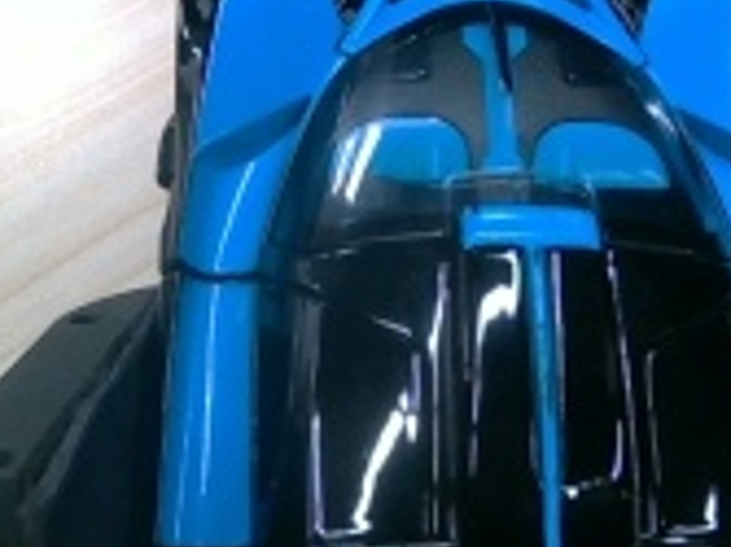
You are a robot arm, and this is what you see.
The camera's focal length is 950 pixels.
Operator: i need the depth for the surface at (361, 255)
[centimetres]
Robot: 8.3cm
Operator: What depth would a depth sensor at the camera report for the surface at (457, 439) in centimetres?
Robot: 7.8cm
Operator: Quick one: depth of the surface at (435, 207) in centimetres?
Robot: 8.3cm
Operator: From the viewpoint of this shot, is the surface at (247, 347) under 4cm away? Answer yes or no.
Robot: No
Operator: What's the depth of the surface at (488, 155) in this frame in centimetres?
Robot: 8.4cm
Operator: What distance is the surface at (277, 479) from the camera at in centimetres?
Robot: 7.9cm
Operator: 4cm — is the surface at (317, 255) closer than that to the camera? Answer yes or no.
Robot: No
